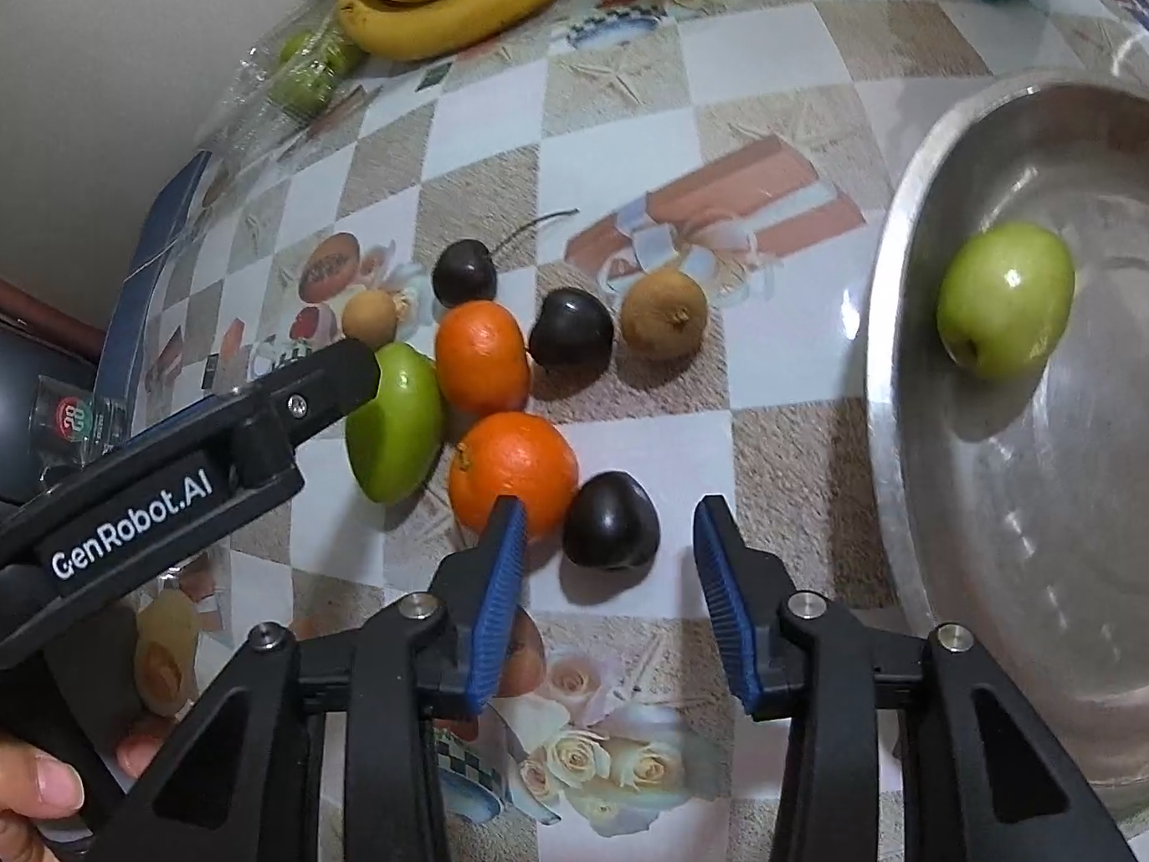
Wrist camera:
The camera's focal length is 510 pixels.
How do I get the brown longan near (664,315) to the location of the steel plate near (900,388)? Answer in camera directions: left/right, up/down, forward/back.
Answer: right by 5.3 centimetres / down by 2.0 centimetres / back by 3.6 centimetres
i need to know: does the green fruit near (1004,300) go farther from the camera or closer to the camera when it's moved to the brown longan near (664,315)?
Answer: farther
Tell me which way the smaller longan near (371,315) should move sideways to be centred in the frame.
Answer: right
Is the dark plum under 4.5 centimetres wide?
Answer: yes
